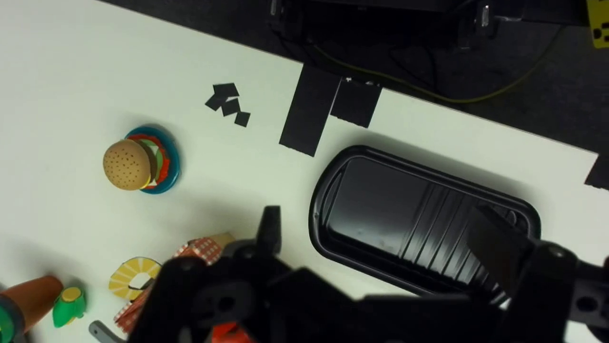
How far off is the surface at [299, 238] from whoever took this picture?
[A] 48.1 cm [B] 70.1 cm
[A]
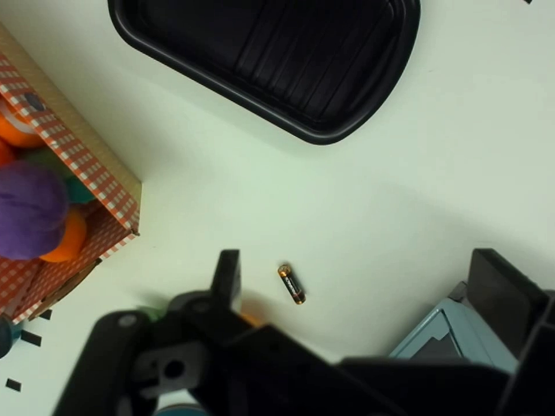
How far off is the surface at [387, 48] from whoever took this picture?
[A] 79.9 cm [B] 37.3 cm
[B]
